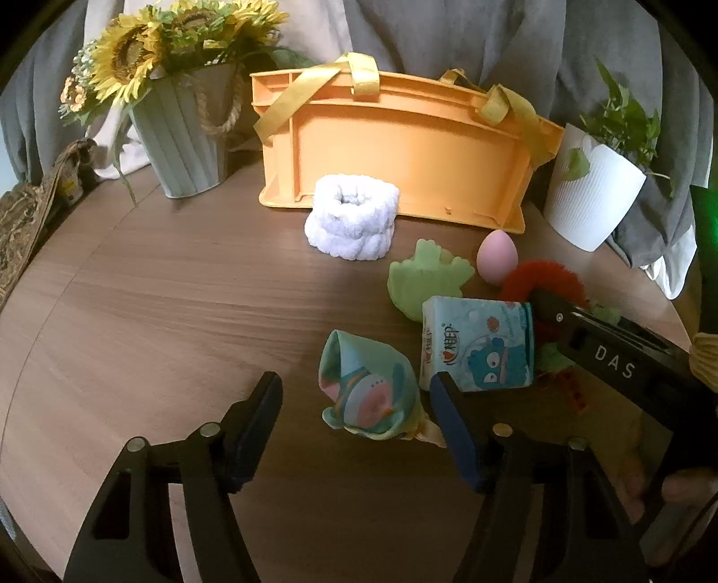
Question: Please tell me the depth of point column 447, row 358 as seen from the camera.
Answer: ~5.2 in

Question: Determine the distance from point column 413, row 113 to point column 349, row 157.
Answer: ~2.8 in

Question: Is it the case that point column 578, row 292 is closer to the camera than point column 413, row 113? Write 1 for yes and 0 for no.
Answer: 1

Question: How much more distant than point column 379, row 75 is point column 349, row 157?
Answer: ~2.7 in

Question: Checking: how far is point column 332, row 99 from my camera right now?
Answer: ~6.8 in

Question: how far is point column 332, row 99 from point column 578, row 292 in real life
Answer: ~9.1 in

Question: What depth would a depth sensor at the camera report for point column 373, row 299?
Answer: ~7.6 in

Question: Distance of point column 379, row 75 relative to point column 373, row 299?
Answer: ~6.7 in

